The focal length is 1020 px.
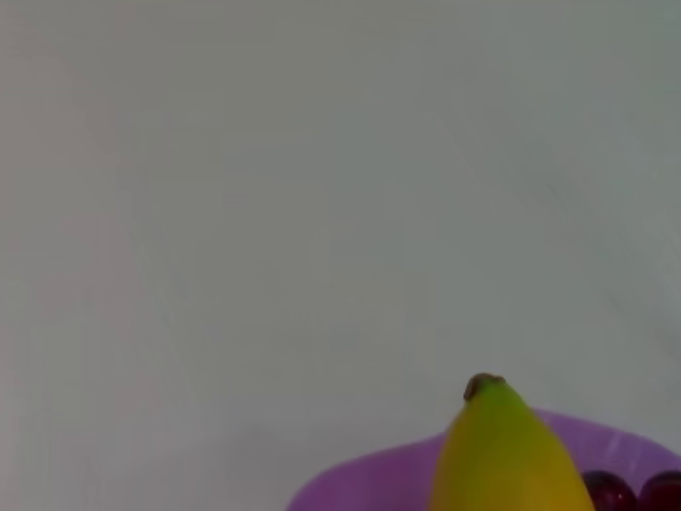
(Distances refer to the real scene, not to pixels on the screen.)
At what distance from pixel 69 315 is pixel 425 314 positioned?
0.160 metres

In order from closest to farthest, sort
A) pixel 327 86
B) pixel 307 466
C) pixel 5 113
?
pixel 307 466
pixel 5 113
pixel 327 86

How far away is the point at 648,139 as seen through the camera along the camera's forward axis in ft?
2.126

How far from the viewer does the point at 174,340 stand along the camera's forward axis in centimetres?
38.8

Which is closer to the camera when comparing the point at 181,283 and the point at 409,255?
the point at 181,283

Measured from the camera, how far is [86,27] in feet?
1.642

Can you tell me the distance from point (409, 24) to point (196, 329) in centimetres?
30.4

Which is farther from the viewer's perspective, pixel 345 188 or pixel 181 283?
pixel 345 188

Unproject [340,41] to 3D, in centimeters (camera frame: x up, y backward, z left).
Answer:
(12.1, -58.5, 0.0)

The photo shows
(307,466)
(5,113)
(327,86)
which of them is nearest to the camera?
(307,466)

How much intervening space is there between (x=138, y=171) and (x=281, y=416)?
0.132 meters

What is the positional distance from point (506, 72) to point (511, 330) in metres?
0.221

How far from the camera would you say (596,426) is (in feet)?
1.430

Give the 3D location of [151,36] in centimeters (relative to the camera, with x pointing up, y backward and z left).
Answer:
(11.0, -51.7, 9.5)

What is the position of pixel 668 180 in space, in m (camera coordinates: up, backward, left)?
(0.045, -0.625, -0.197)

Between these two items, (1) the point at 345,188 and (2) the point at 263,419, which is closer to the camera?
(2) the point at 263,419

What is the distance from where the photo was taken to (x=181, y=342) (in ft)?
1.275

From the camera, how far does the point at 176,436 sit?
0.359 meters

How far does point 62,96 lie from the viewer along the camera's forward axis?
0.459 m

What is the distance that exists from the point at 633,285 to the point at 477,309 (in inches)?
4.27

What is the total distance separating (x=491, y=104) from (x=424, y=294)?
18.1 cm

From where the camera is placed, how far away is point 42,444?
0.336 metres

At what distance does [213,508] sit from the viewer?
34.5 cm
